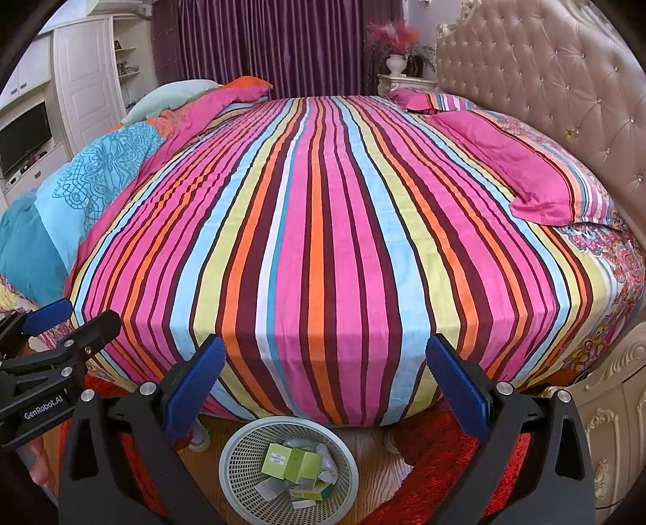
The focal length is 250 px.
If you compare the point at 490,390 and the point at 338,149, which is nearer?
the point at 490,390

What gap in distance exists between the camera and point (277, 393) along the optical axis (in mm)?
304

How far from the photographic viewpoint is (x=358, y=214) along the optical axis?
0.362 m

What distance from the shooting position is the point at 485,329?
23.7 centimetres

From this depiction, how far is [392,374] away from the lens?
0.891 feet

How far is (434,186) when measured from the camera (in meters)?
0.421

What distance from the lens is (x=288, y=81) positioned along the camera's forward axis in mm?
2237

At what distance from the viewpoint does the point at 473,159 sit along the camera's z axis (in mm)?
543

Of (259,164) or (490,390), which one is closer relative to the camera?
(490,390)

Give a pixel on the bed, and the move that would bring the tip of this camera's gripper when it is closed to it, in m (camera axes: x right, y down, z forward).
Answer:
(323, 202), offset (-0.005, -0.139, 0.259)

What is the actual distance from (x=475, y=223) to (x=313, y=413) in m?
0.398

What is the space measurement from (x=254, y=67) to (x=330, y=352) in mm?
3094

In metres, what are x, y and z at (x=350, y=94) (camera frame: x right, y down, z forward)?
(0.277, -1.986, 2.354)

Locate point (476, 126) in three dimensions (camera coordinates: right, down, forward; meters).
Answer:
(0.491, -0.459, 0.605)

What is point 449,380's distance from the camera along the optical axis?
3.33 inches

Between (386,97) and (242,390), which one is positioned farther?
(386,97)

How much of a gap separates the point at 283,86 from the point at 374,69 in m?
1.060

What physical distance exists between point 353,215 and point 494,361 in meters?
0.296
